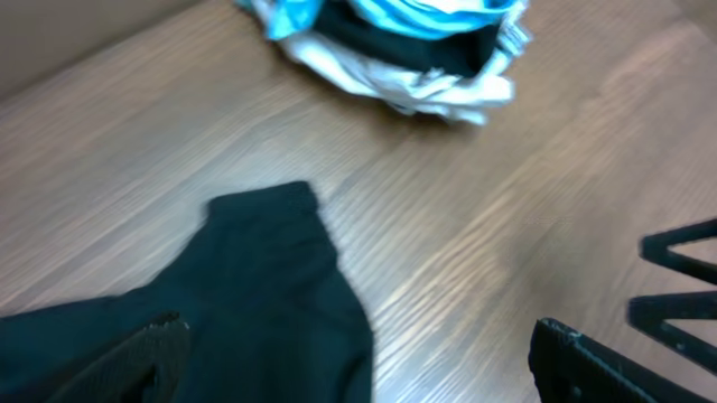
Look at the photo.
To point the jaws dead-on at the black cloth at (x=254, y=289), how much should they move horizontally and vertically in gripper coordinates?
left: 0.094 meters; down: 0.143 meters
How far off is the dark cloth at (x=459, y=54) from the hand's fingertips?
0.303 meters
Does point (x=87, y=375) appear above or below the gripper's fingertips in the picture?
below
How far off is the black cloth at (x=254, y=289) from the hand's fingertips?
0.255 meters
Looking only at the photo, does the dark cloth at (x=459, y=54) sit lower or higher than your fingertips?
higher
